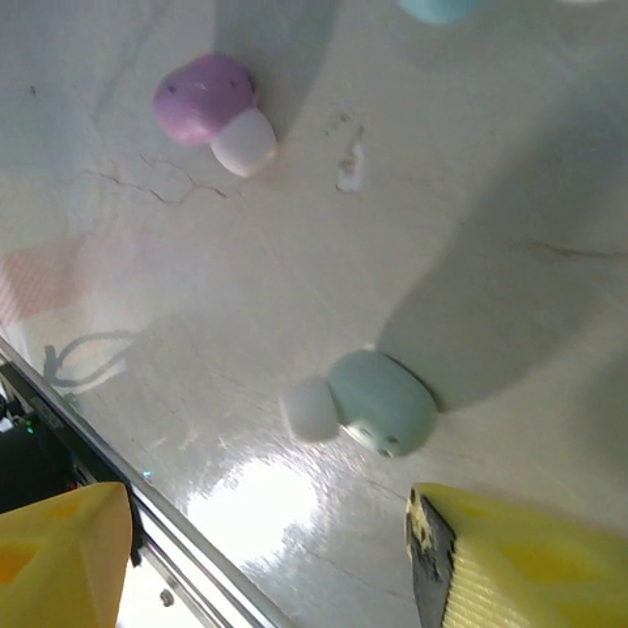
**Question:** Would it be false to say the purple earbud @ (207,107) is to the left of the mint earbud @ (377,402) from the camera's view?
**Answer:** no

**Question:** To separate the purple earbud @ (207,107) from the mint earbud @ (377,402) by inserting the gripper between them, on which side of the purple earbud @ (207,107) does it enter in the image, right or left?
**Answer:** right

**Question:** If a banner gradually covered the image from the top down, which of the purple earbud @ (207,107) or the mint earbud @ (377,402) would be hidden first?
**Answer:** the purple earbud

